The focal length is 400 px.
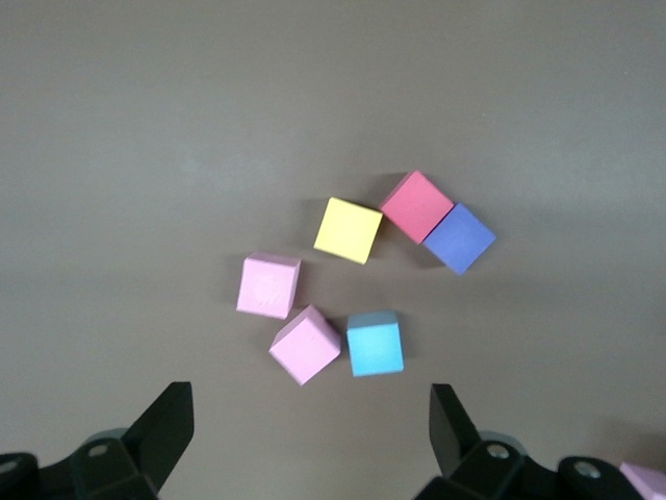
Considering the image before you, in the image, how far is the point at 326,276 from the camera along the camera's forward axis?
0.534 m

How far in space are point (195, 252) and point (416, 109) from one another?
1.109 feet

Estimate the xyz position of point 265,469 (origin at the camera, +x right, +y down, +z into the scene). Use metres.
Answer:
(-0.102, 0.310, 0.579)

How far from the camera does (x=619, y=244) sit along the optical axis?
518 millimetres

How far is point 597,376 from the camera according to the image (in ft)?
1.790

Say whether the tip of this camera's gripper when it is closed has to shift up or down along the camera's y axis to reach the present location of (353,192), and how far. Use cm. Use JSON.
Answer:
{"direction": "up", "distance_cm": 14.2}

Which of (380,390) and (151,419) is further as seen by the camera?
(380,390)

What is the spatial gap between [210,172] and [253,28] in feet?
0.598

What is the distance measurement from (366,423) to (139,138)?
48.7 cm

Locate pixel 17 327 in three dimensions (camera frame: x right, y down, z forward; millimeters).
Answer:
(-442, 101, 554)

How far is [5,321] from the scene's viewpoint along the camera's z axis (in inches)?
21.76

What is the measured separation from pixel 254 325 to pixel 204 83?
1.038 feet

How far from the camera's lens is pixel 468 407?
1.826 ft

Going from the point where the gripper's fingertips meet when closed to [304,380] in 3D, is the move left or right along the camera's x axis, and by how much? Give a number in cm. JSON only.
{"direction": "left", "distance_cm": 2.9}

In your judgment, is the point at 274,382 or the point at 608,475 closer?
the point at 608,475

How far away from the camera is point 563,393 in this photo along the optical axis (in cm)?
55.0

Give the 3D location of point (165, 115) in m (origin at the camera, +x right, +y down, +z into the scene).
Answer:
(-0.215, -0.176, 0.506)

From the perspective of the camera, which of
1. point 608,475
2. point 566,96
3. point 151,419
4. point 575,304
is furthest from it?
point 575,304

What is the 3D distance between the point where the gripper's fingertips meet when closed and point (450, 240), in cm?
33.9

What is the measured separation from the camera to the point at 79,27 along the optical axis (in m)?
0.492

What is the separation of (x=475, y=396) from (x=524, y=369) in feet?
0.252

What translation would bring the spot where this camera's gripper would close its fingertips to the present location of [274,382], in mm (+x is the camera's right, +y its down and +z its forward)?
(-76, 115, 394)

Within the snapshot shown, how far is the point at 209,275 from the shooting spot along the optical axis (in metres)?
0.537

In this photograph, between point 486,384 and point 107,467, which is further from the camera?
point 486,384

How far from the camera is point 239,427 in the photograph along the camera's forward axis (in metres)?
0.570

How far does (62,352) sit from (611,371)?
757 millimetres

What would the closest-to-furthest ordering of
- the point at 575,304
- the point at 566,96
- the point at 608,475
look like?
the point at 608,475 < the point at 566,96 < the point at 575,304
